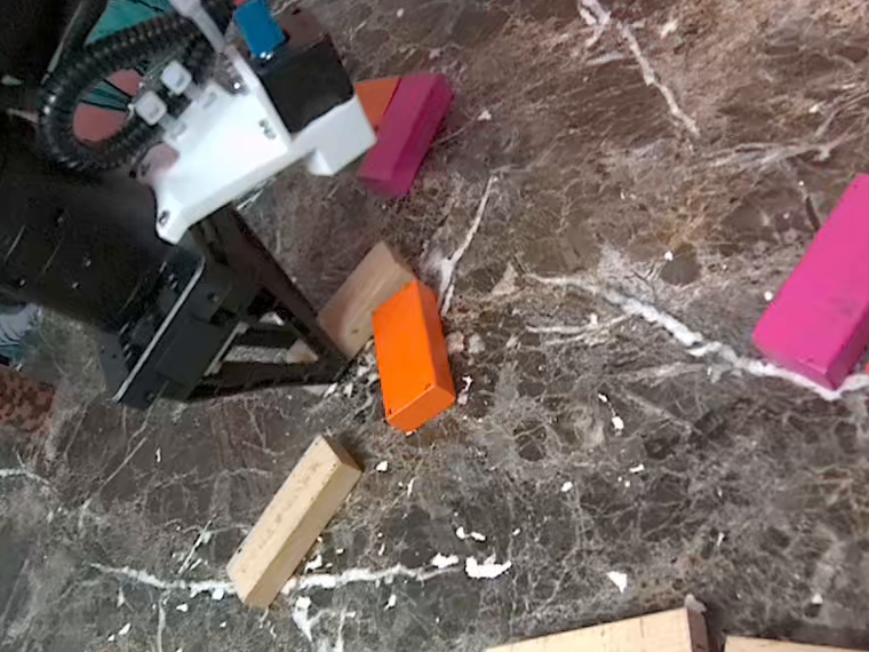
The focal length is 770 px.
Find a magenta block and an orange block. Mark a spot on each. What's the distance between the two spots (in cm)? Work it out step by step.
Magenta block: pixel (423, 90), depth ≈ 40.2 cm
Orange block: pixel (408, 319), depth ≈ 34.7 cm
Difference across the image ≈ 11.9 cm
Depth difference = 40.2 - 34.7 = 5.5 cm
Straight-line distance = sqrt(difference across the image^2 + depth difference^2) = sqrt(11.9^2 + 5.5^2) = 13.1 cm
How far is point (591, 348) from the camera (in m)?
0.30
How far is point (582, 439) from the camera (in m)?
0.29
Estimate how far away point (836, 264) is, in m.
0.24
